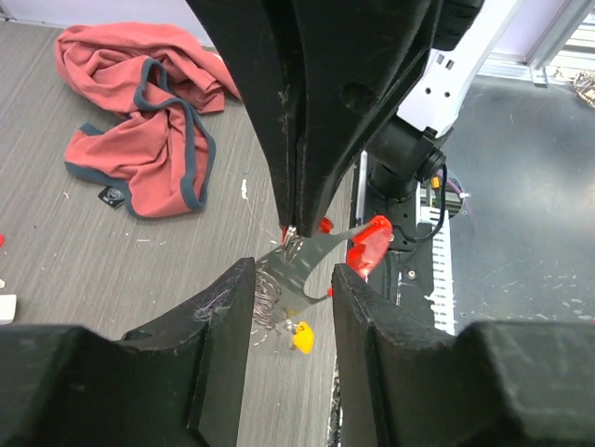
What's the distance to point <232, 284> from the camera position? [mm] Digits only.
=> 112
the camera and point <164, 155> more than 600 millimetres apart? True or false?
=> false
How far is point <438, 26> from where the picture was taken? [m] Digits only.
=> 0.100
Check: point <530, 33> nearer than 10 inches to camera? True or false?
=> false
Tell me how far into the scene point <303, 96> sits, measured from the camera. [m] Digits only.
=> 0.095
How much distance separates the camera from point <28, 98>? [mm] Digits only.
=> 576
